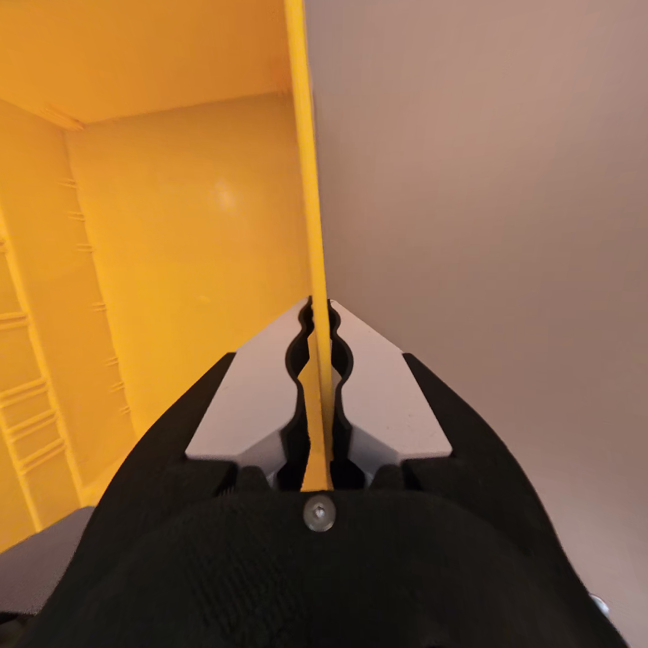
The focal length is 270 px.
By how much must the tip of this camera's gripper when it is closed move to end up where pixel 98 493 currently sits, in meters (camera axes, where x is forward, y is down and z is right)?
(0.055, 0.143, -0.171)

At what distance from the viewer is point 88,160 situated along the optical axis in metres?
0.190

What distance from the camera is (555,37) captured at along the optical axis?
0.149m

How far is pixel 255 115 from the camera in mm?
173

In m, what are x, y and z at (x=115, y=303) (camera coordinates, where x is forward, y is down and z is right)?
(0.215, -0.016, -0.165)

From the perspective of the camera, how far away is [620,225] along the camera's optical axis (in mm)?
163

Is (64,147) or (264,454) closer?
(264,454)

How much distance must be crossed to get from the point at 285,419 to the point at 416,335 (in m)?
0.147

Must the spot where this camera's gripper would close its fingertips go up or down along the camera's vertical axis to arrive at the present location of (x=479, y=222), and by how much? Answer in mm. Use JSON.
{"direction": "up", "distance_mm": 52}

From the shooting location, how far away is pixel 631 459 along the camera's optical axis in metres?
0.192

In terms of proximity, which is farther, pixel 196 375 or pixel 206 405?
pixel 196 375

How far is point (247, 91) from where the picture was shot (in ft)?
0.550

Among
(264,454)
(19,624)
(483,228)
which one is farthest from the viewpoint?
(19,624)

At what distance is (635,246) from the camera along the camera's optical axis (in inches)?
6.48

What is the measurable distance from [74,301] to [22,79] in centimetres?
12.9

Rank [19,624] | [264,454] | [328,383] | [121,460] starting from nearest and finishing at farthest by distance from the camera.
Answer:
[264,454], [328,383], [121,460], [19,624]

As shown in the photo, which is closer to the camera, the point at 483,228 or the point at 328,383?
the point at 328,383

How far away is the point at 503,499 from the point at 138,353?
253 millimetres

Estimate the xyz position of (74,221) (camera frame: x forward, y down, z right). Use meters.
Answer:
(0.196, -0.074, -0.180)

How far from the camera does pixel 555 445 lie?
7.79 inches

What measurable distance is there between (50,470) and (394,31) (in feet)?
1.176

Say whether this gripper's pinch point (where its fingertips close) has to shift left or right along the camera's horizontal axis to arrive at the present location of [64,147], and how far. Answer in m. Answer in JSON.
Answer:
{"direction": "left", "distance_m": 0.177}

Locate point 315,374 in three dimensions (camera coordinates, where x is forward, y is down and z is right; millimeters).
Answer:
(205, 38, -7)

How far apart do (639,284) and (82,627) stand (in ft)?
0.893

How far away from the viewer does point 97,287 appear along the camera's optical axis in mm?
211

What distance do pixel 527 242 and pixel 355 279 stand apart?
0.111 meters

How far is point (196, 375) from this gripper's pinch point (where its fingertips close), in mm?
135
